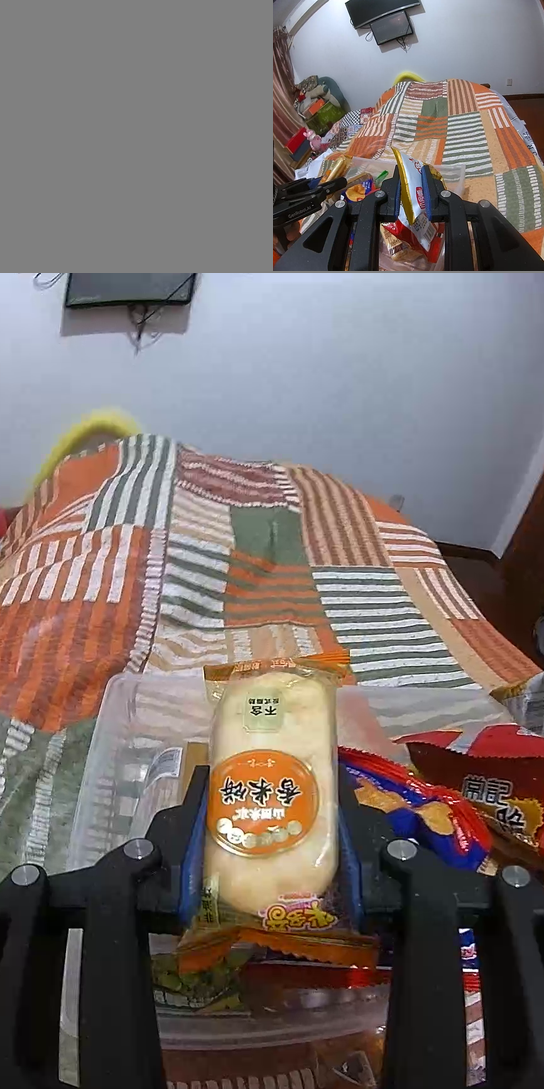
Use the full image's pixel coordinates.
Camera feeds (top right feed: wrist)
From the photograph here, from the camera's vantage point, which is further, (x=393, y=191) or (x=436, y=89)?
(x=436, y=89)

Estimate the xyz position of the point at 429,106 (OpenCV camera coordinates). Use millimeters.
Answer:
(84, -121, 523)

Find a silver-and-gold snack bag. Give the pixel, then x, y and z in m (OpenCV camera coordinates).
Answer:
(412,188), at (0.003, 0.039, 0.091)

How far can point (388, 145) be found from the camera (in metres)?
0.447

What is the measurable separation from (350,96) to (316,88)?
53.0cm

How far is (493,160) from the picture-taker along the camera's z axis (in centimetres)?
23.0

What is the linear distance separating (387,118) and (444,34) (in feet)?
3.766

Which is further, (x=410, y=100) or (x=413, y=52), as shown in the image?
(x=413, y=52)

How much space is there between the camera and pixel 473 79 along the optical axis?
4.052 ft

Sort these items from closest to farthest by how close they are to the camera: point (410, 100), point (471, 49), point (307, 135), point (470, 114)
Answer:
1. point (470, 114)
2. point (410, 100)
3. point (307, 135)
4. point (471, 49)

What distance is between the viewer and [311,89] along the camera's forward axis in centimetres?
133.2

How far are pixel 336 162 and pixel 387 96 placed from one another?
574mm

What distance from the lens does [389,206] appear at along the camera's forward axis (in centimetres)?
6.8

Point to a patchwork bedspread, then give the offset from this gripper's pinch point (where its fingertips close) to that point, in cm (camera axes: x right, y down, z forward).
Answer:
(466,129), offset (17.9, -5.8, 25.0)

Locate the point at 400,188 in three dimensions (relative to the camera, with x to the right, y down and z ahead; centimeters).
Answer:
(-0.6, 3.8, 8.8)

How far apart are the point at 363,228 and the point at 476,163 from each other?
0.271m

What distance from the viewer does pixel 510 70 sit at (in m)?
1.025

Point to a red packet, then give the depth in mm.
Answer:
[402,231], 108 mm

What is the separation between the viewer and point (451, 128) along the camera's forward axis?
1.375 ft

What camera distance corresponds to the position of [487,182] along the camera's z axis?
19.2cm
